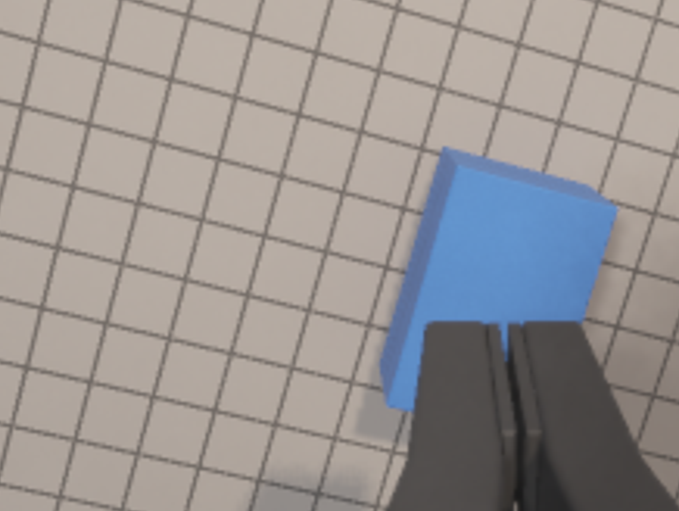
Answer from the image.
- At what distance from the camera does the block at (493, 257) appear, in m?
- 0.189 m
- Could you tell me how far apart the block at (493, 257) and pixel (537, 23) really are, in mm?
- 50 mm
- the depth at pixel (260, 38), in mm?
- 198 mm
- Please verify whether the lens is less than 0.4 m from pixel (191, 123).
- yes
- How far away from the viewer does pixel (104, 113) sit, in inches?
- 7.9 in
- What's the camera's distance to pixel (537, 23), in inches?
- 7.8 in
